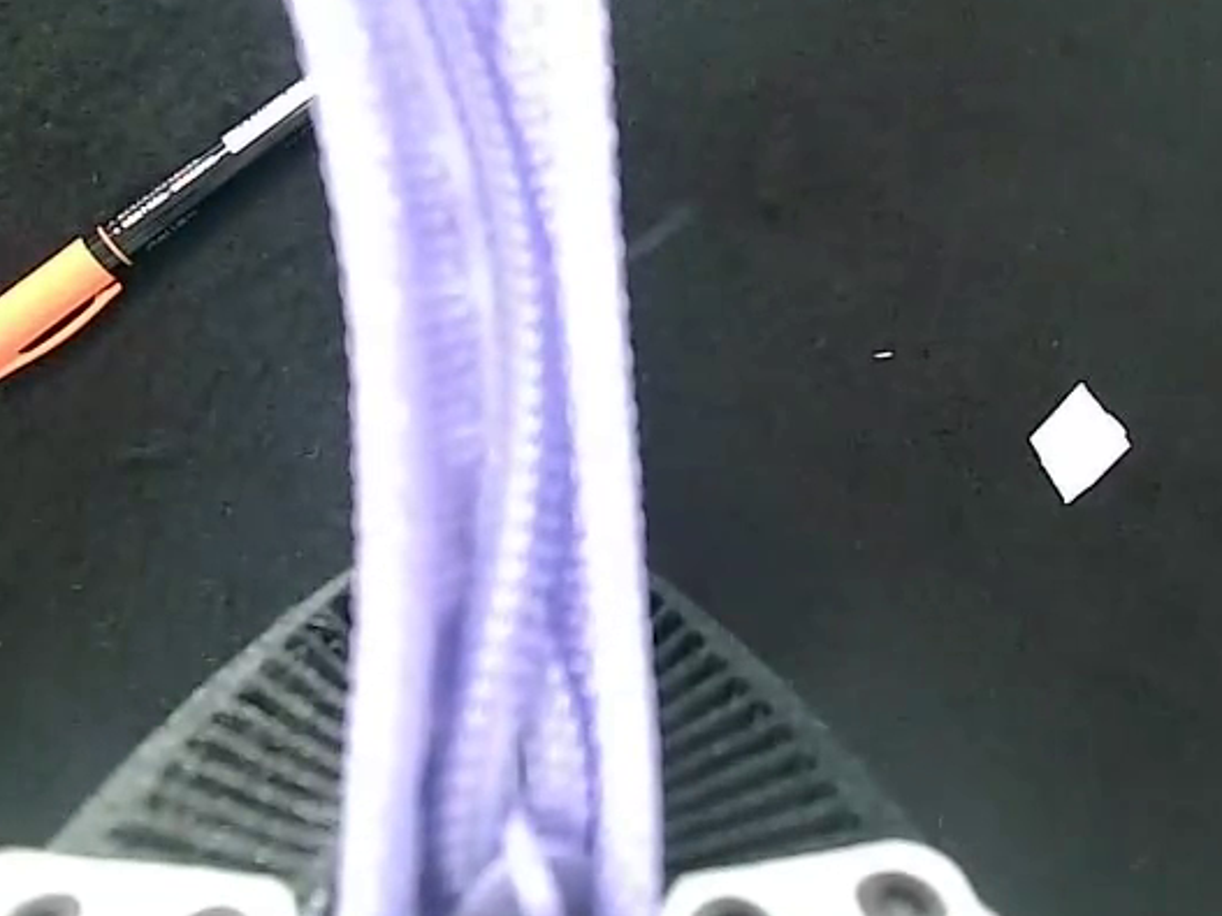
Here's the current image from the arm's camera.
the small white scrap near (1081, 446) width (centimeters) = 2.2
